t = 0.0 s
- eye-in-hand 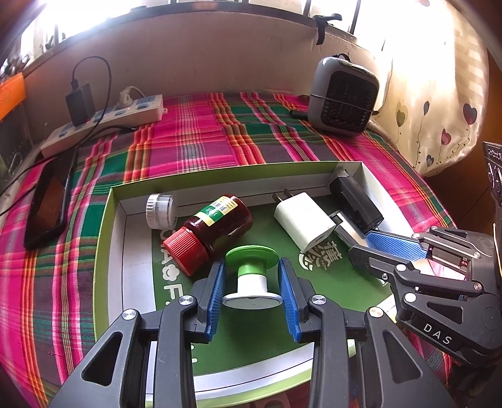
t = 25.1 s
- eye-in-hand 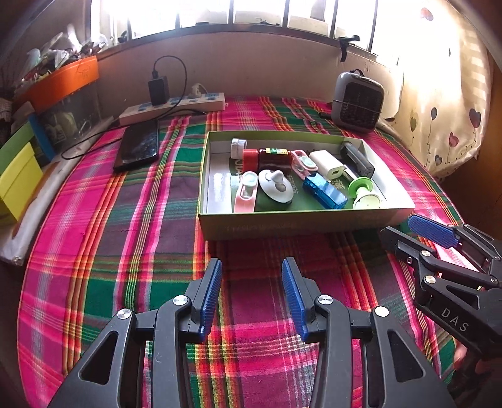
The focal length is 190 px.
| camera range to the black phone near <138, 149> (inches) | 10.0 |
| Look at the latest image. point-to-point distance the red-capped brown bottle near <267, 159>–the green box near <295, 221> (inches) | 3.4 |
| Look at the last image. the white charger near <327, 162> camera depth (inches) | 8.9 |
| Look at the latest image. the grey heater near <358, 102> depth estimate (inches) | 12.4 |
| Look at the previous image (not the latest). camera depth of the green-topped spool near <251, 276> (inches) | 4.0 |
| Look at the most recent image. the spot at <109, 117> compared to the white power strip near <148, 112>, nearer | white power strip near <148, 112> |
